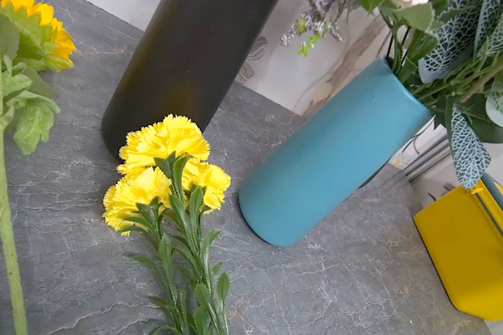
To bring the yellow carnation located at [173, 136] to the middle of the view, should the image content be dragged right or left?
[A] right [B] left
A
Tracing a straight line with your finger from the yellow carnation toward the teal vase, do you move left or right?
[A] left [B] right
B
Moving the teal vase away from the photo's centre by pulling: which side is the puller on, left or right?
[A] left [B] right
B
